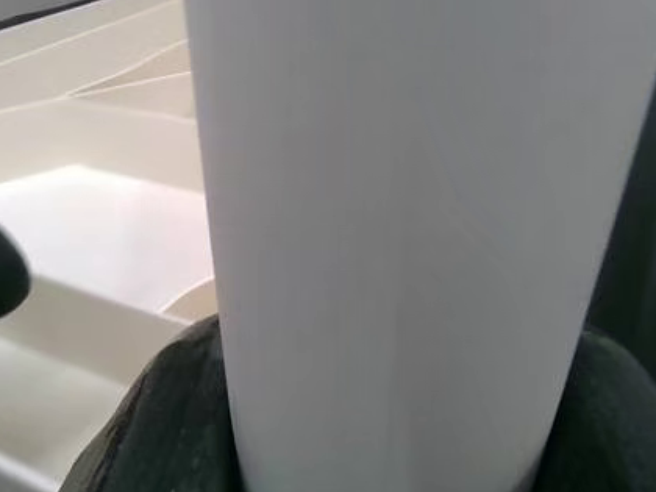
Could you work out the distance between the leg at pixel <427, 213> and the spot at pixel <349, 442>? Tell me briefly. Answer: Straight line: 22 millimetres.
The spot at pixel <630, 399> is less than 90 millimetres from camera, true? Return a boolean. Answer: true
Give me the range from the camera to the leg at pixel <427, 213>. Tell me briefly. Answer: Somewhere near 51 millimetres.
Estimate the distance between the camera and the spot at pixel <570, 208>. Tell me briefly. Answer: The camera is 54 millimetres from the spot at pixel <570, 208>.
